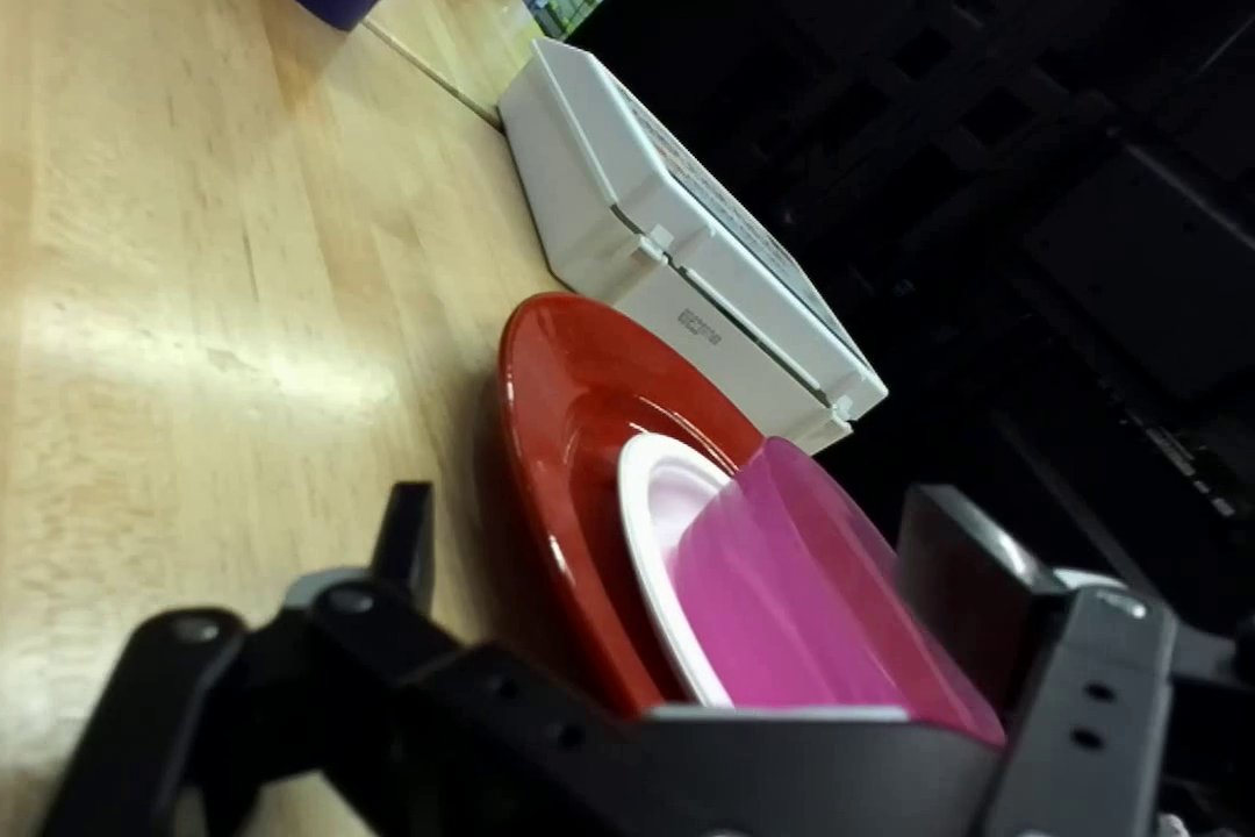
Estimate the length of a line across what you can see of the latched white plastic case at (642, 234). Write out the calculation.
Physical span ≈ 28.5 cm
Edge pixels: (503, 92), (841, 437)
Apparent span = √((841 - 503)² + (437 - 92)²) = 483 px
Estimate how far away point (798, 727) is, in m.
0.093
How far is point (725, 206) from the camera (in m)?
0.467
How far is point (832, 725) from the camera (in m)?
0.093
